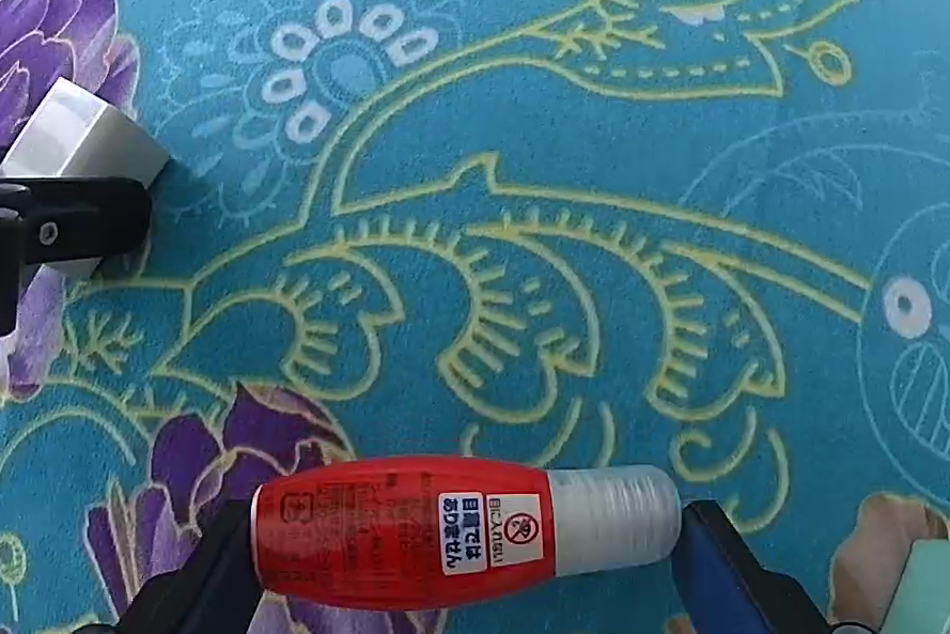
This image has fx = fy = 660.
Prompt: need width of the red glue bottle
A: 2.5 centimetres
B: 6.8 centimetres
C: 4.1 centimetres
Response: A

